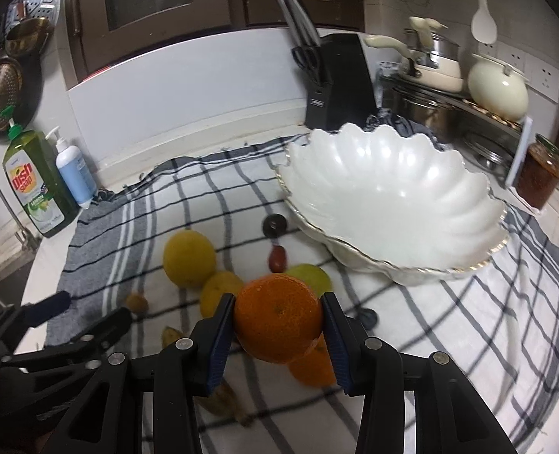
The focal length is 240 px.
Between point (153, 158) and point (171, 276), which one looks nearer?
point (171, 276)

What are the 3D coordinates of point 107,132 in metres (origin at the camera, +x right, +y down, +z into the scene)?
(-0.360, -0.204, 0.375)

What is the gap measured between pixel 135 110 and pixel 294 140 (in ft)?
1.109

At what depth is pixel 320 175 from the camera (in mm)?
318

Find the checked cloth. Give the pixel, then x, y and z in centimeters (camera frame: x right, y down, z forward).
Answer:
[448, 318], at (16.4, 8.7, 17.5)

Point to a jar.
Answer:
(540, 176)

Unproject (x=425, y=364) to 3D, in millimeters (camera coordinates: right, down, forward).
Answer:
(52, 48, 62)

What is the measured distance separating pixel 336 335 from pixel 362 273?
0.160 metres

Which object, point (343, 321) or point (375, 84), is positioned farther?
point (375, 84)

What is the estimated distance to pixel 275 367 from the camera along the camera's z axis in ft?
0.548

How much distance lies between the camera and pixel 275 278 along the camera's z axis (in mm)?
111

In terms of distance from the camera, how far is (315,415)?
0.440ft

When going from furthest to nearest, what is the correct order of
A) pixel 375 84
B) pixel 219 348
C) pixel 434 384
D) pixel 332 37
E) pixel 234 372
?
pixel 375 84 > pixel 332 37 > pixel 234 372 > pixel 219 348 > pixel 434 384

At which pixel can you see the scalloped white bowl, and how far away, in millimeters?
(390, 187), 321 millimeters

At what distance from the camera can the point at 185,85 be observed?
0.397 metres

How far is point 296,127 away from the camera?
52.8 centimetres

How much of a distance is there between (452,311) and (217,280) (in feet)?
0.756

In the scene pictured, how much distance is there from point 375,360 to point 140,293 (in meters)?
0.250

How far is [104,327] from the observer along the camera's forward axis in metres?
0.109

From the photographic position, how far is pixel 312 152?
317mm
